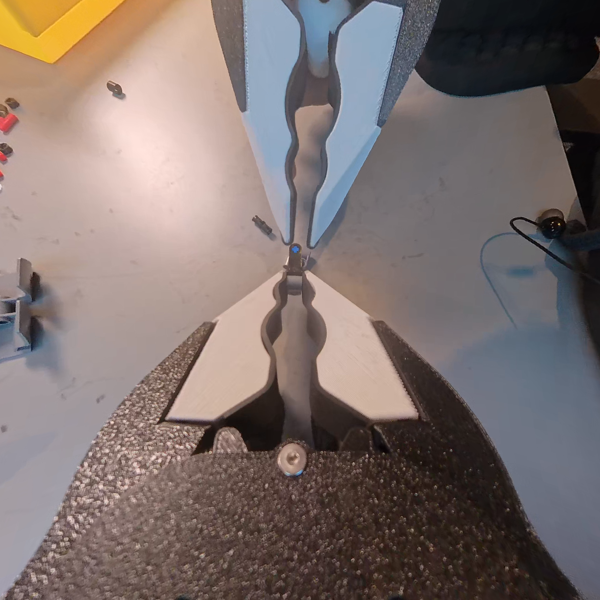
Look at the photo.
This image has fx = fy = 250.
Which is more close to camera, pixel (324, 347) or pixel (364, 278)?
Pixel (324, 347)
pixel (78, 470) further than 26 centimeters from cam
(Y/N)
N
Could you estimate how far pixel (150, 95) is from the camera?
21.8 centimeters
Check if pixel (493, 109) is closer to camera than pixel (527, 481). (Y/N)
N
Estimate the distance from the camera to pixel (405, 332).
16.2 centimeters
